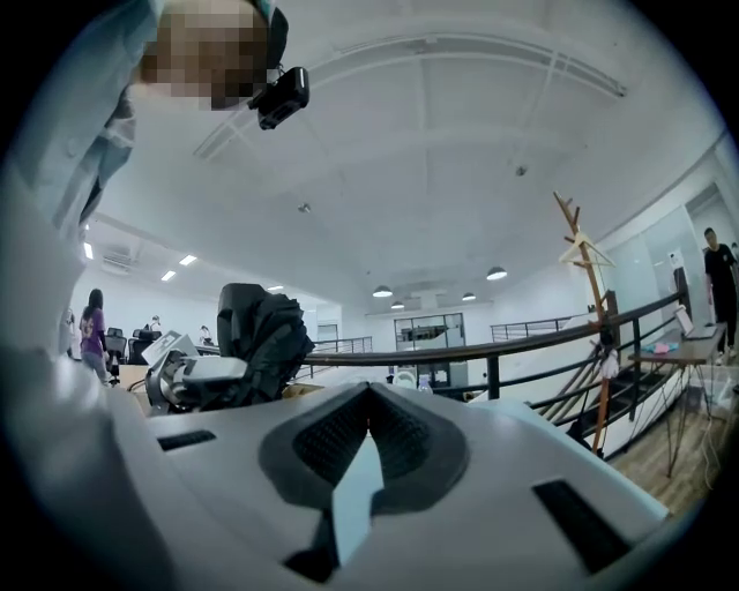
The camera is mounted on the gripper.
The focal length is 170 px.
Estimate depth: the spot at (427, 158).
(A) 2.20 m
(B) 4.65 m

A

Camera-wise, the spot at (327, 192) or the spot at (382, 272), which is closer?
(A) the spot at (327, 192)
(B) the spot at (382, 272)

A

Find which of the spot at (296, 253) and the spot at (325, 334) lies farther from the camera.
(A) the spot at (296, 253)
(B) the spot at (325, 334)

B

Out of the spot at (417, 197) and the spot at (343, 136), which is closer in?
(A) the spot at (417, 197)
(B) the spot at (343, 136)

B

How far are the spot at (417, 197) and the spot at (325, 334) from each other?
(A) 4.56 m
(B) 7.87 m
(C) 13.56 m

A

